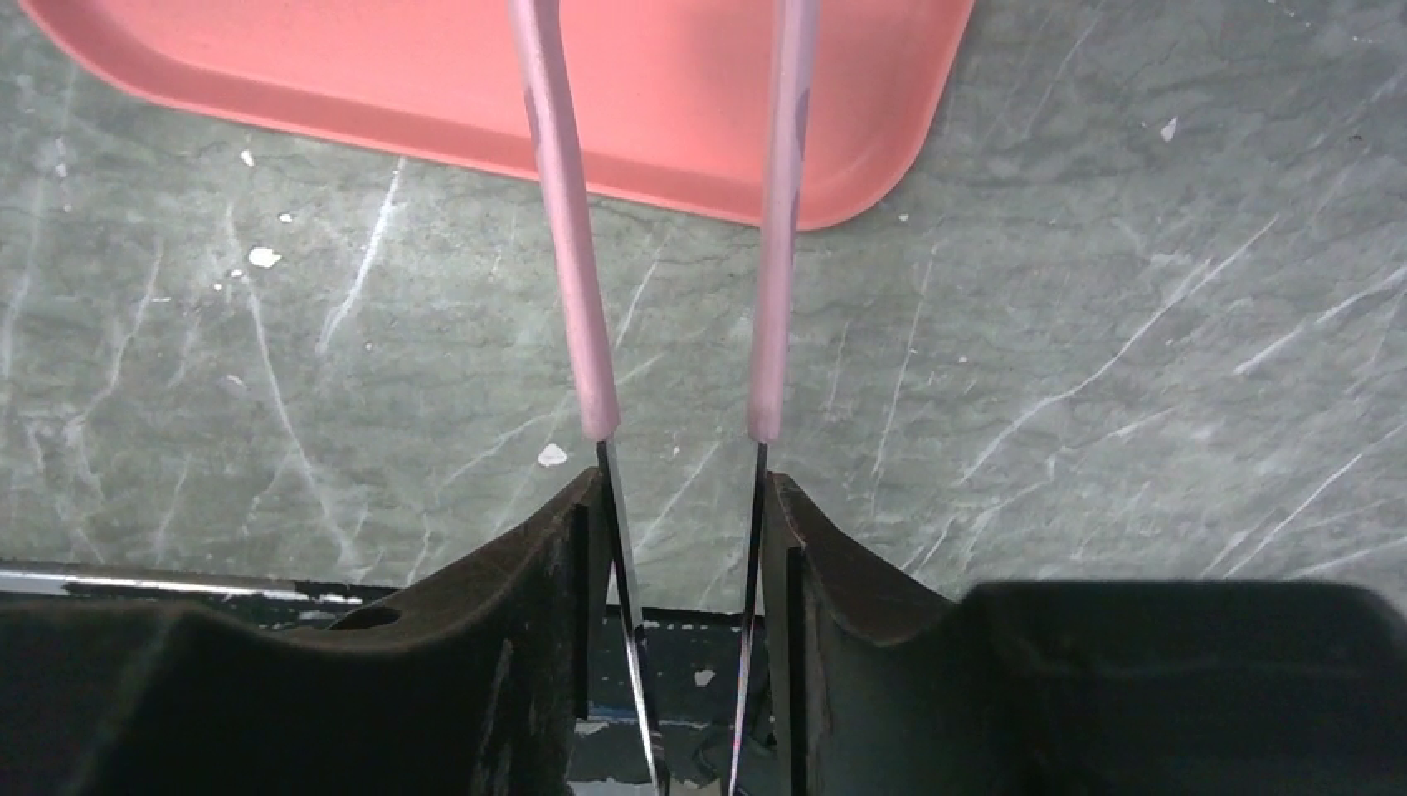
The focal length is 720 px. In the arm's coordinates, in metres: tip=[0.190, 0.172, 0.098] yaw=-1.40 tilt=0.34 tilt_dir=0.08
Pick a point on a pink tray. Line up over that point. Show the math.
Pink tray: at (369, 73)
Going straight down, the gripper lands at: (690, 307)
Offset right in the picture ≈ -0.082 m
Offset up in the picture ≈ 0.070 m
Picture right, in the arm's axes = (cos(yaw), sin(yaw)) = (cos(-1.40), sin(-1.40)) = (0.170, -0.985)
Picture up, in the arm's axes = (-sin(yaw), cos(yaw)) = (0.985, 0.170)
Move = offset right × picture right + offset up × picture up = -0.082 × (0.170, -0.985) + 0.070 × (0.985, 0.170) = (0.055, 0.093) m
Goal = tip + move = (0.190, 0.172) + (0.055, 0.093) = (0.245, 0.265) m
Distance to move = √(0.055² + 0.093²) = 0.108 m
Already lined up (within 0.02 m)? 0.108 ≥ 0.02, so no
